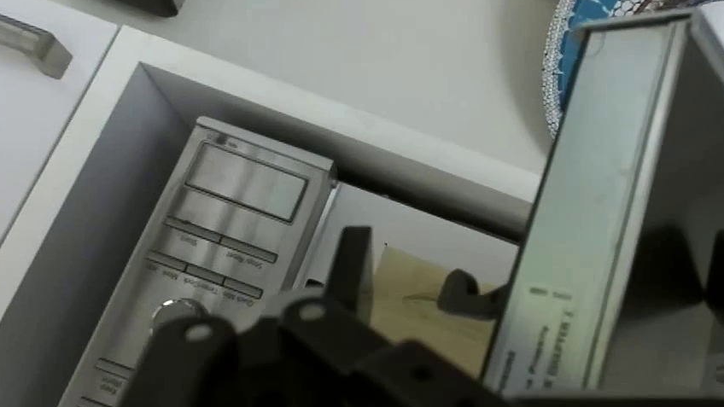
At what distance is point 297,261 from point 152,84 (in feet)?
0.488

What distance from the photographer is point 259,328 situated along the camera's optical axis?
0.394 ft

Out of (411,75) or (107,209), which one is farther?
(411,75)

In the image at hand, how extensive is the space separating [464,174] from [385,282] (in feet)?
0.259

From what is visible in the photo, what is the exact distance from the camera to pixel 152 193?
18.14 inches

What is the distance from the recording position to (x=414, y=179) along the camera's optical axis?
1.296 feet

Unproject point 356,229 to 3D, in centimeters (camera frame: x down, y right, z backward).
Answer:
(0.6, -0.1, -15.2)

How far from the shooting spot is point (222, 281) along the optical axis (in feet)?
1.194

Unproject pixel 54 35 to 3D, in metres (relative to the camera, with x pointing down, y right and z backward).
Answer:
(-0.100, -0.180, -0.385)

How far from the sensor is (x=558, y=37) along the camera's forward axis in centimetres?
72.6

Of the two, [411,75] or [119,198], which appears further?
[411,75]

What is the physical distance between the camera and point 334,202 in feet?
1.259

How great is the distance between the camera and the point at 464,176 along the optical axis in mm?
369

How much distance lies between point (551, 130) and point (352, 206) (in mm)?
440

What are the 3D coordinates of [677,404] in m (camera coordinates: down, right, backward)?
(0.030, 0.047, -0.091)

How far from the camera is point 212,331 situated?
0.111 meters

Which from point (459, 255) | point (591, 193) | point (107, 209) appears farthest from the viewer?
point (107, 209)

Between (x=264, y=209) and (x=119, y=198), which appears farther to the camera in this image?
(x=119, y=198)

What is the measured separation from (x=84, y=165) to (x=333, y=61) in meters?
0.472

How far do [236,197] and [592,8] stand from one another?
535mm

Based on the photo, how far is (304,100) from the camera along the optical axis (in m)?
0.377

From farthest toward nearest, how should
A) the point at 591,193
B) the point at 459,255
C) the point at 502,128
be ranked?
the point at 502,128 > the point at 459,255 > the point at 591,193

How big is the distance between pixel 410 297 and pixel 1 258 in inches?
8.72
